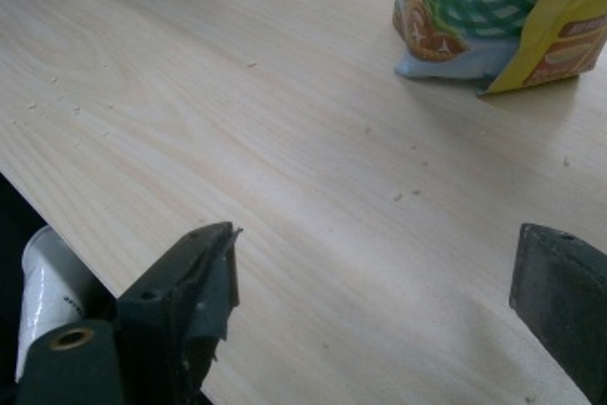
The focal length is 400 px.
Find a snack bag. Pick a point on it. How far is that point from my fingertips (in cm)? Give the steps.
Where the fingertips would meet: pixel (368, 248), depth: about 11.2 cm
Snack bag: pixel (513, 42), depth: about 12.6 cm
Forward = object depth - fingertip depth = 12.6 - 11.2 = 1.4 cm
Right of the fingertips: about 4.8 cm
Down from the fingertips: about -6.5 cm
Straight-line distance = sqrt(forward^2 + right^2 + down^2) = sqrt(1.4^2 + 4.8^2 + (-6.5)^2) = 8.2 cm
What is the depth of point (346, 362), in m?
0.118
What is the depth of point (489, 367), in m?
0.113
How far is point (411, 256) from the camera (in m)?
0.132
